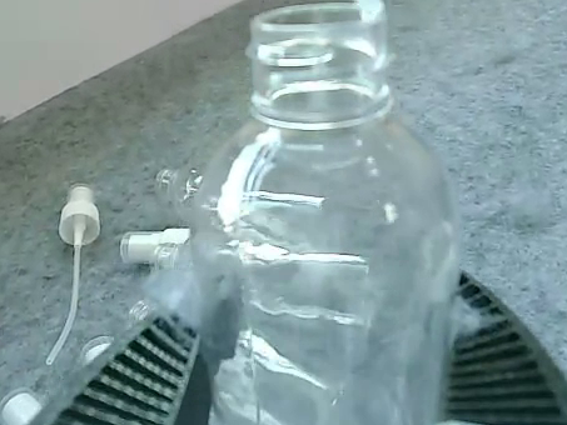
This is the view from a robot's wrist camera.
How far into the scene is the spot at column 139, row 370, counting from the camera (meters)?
0.102 meters
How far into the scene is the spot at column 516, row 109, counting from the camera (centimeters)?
38.5 centimeters
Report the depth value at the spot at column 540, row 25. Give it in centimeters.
48.0 centimeters
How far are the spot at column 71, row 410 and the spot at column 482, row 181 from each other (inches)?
11.3 inches
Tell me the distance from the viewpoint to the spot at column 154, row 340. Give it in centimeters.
10.8 centimeters
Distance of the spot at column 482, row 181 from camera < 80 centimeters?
yes
